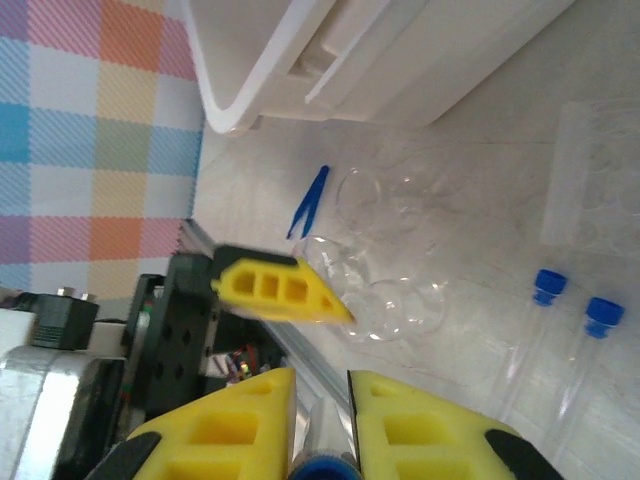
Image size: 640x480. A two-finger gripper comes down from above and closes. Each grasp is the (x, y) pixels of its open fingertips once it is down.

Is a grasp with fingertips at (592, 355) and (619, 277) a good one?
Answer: Yes

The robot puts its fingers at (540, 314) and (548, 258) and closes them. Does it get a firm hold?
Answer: Yes

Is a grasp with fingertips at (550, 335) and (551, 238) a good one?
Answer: Yes

